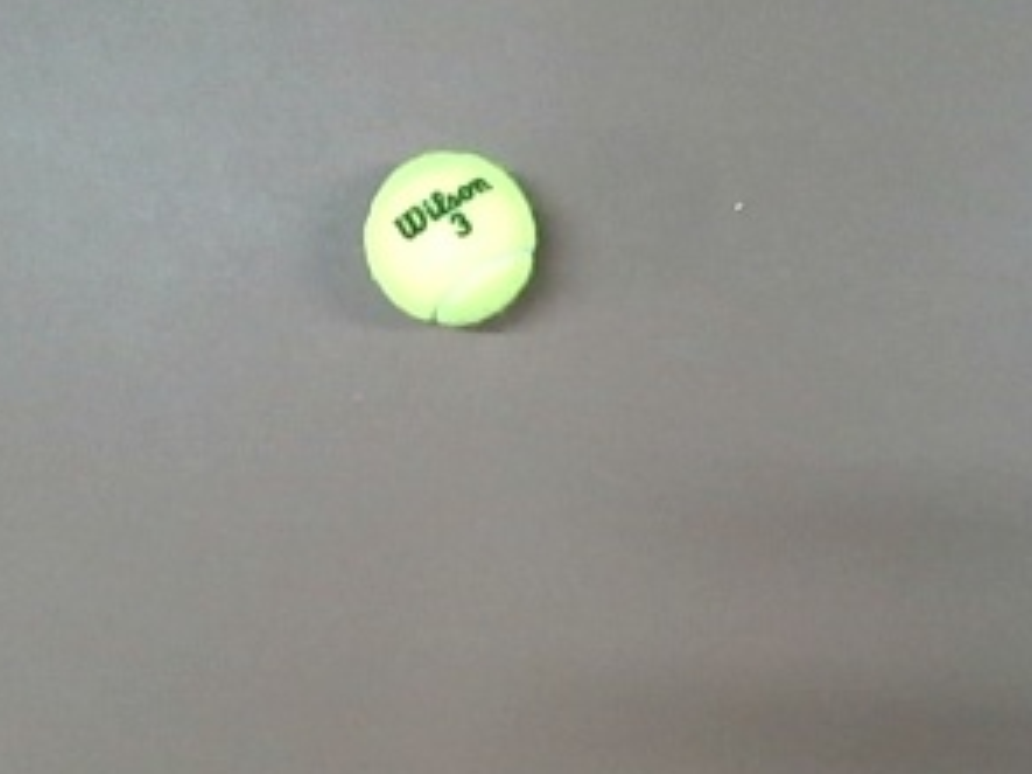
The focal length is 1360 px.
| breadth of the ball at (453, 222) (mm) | 68 |
